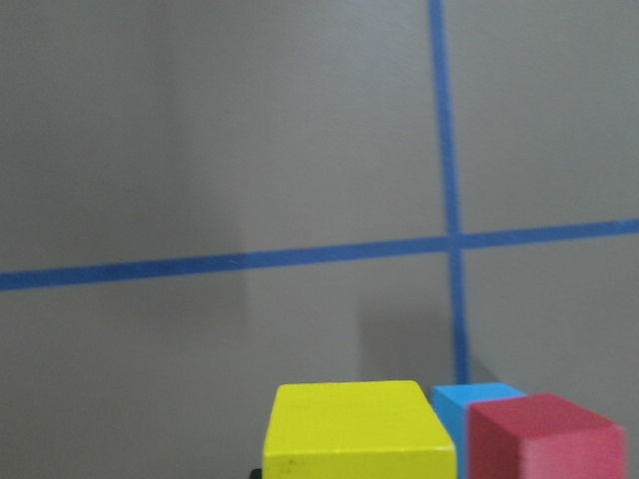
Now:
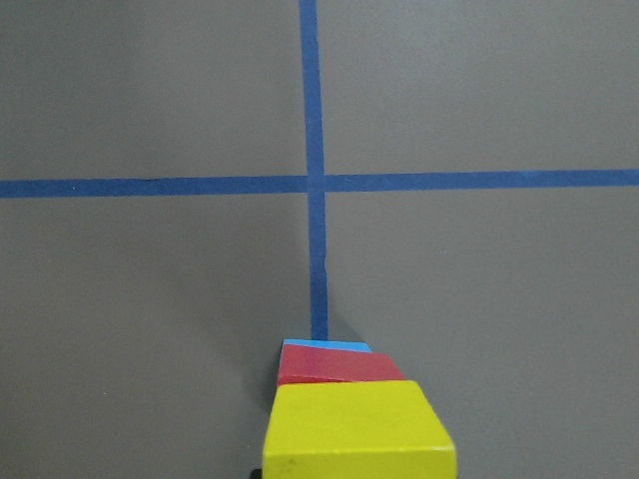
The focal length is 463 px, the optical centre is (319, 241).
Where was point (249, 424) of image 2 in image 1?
hidden
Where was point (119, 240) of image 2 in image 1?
[214, 286]
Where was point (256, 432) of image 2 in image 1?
hidden
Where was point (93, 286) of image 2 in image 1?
[192, 331]
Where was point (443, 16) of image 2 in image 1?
[492, 65]
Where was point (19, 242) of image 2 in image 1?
[119, 295]
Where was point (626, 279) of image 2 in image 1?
out of view
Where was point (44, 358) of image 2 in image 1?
[149, 403]
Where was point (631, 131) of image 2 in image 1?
out of view
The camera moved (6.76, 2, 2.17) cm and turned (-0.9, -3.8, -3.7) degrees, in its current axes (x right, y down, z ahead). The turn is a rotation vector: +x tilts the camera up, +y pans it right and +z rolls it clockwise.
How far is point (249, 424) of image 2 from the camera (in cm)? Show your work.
In image 1: hidden, so can't triangulate
Depth ≈ 26.7 cm
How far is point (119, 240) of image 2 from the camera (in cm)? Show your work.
In image 1: (214, 286)
Lens distortion: small
Without the rotation = (214, 286) rotated by (0.9, 3.8, 3.7) degrees = (244, 272)
Shift in x = 244 - 119 = 125 px
Pixels from centre = 244 - 319 = -75 px
Depth = (focal length · move right - pixels from centre · move ahead) / shift = (463 · 6.76 - (-75) · 2.17) / 125 = (3129.88 - (-162.75)) / 125 = 3292.63 / 125 = 26.3 cm
